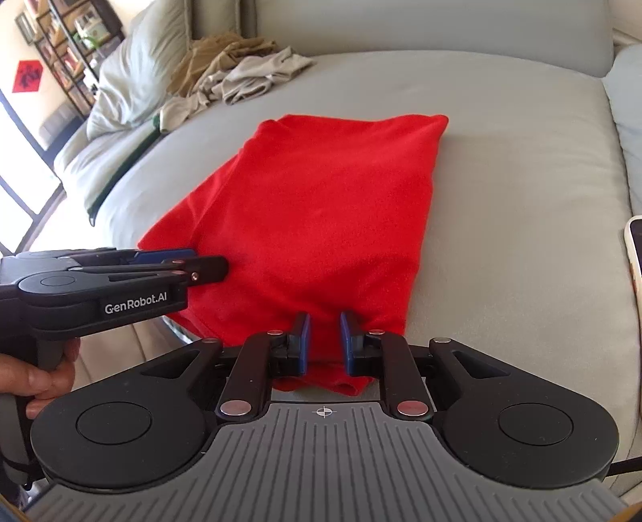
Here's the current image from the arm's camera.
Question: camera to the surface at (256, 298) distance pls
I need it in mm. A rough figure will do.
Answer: About 158 millimeters

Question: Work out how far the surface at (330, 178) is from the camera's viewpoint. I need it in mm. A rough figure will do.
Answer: About 223 millimeters

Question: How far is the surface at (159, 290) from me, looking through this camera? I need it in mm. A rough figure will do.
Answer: About 138 millimeters

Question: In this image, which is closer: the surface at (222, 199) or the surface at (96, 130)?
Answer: The surface at (222, 199)

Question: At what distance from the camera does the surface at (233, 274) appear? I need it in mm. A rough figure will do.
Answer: About 176 millimeters

